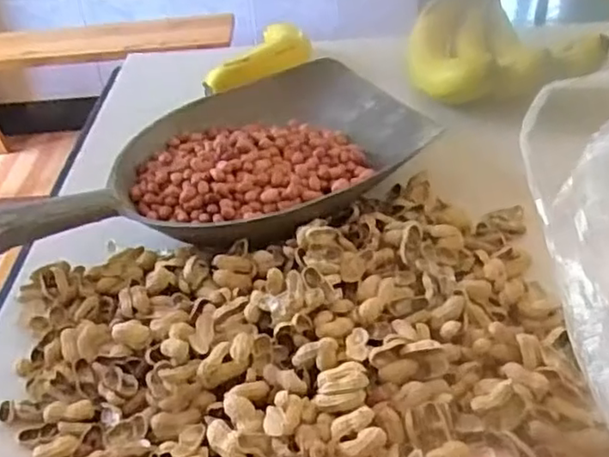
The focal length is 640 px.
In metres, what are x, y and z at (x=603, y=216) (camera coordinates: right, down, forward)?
(0.161, -0.006, 0.345)

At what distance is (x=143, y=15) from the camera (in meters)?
1.61

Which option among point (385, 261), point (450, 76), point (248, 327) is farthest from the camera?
point (450, 76)

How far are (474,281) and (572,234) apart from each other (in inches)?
3.05

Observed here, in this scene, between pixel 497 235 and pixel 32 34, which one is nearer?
pixel 497 235

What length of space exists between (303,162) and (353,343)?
0.18 metres

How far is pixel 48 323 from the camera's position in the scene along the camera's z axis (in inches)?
16.48

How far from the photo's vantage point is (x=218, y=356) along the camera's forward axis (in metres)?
0.35

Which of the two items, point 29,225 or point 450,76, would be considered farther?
point 450,76

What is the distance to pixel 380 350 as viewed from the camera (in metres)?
0.35

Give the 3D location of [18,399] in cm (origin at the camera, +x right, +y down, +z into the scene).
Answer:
(-16.8, 10.1, 37.7)

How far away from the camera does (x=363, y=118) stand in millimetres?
540

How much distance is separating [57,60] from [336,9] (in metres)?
0.71

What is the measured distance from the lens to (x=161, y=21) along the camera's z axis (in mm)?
1593

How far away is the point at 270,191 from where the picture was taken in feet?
1.53

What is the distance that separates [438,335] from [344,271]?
72mm

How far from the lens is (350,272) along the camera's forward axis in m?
0.41

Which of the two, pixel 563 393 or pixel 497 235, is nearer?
pixel 563 393

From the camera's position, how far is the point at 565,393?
34.7cm

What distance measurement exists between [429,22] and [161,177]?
315mm

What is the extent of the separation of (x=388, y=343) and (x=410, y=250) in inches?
3.09

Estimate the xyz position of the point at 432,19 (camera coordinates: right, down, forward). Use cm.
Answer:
(12.5, -20.5, 62.8)

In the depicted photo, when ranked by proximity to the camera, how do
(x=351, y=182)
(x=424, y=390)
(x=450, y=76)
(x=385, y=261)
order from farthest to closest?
(x=450, y=76)
(x=351, y=182)
(x=385, y=261)
(x=424, y=390)
